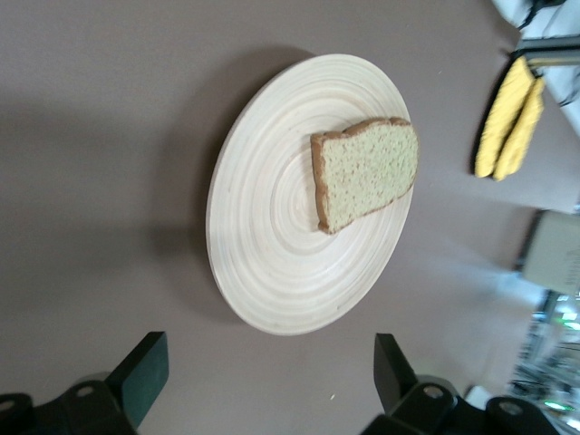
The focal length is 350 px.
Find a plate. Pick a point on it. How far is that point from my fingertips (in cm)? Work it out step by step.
Where the fingertips would meet: pixel (270, 354), depth: about 16.4 cm
Plate: pixel (288, 276), depth: about 40.3 cm
Forward = object depth - fingertip depth = 40.3 - 16.4 = 23.9 cm
Right of the fingertips: about 0.6 cm
Down from the fingertips: about 0.1 cm
Straight-line distance = sqrt(forward^2 + right^2 + down^2) = sqrt(23.9^2 + 0.6^2 + 0.1^2) = 23.9 cm
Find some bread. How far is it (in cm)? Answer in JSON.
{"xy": [365, 165], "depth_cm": 40.5}
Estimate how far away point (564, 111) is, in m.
1.014
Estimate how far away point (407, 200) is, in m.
0.483
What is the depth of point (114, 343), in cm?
30.8
